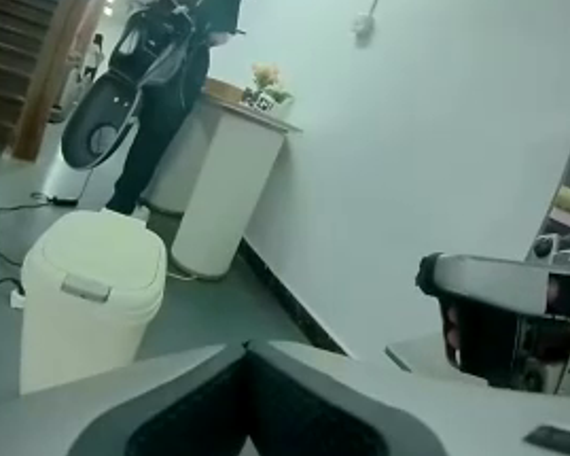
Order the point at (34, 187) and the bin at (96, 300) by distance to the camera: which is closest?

The bin at (96, 300).

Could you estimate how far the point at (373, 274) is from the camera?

Around 47.0 in.

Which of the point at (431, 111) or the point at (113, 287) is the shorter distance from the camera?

The point at (113, 287).

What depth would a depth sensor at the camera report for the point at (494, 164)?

Around 35.2 in.

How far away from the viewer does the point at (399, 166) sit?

Around 46.0 in.

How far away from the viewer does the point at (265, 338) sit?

Around 49.7 in.

